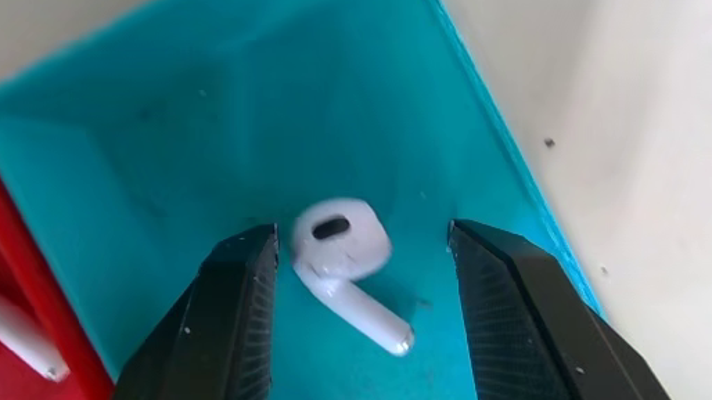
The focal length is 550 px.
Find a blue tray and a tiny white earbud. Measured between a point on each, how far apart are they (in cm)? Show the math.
Blue tray: pixel (180, 126), depth ≈ 10.6 cm
Tiny white earbud: pixel (341, 251), depth ≈ 9.6 cm
Difference in the image plane ≈ 3.9 cm
Depth difference = 10.6 − 9.6 = 1.0 cm
Straight-line distance = √(difference in the image plane² + depth difference²) = √(3.9² + 1.0²) = 4.0 cm
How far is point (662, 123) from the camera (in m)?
0.114
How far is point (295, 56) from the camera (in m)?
0.106
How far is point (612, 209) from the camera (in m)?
0.113
